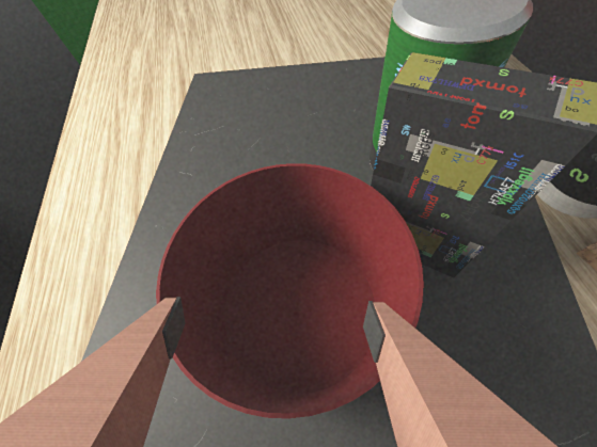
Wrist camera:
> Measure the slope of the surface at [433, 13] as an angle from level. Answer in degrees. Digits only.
0
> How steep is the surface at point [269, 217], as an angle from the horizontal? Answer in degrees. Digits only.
83
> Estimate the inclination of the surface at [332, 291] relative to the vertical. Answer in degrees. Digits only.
90
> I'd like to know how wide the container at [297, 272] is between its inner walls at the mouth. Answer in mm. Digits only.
121
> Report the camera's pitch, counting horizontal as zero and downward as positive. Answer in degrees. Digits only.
58
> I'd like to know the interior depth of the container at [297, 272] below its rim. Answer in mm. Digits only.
76
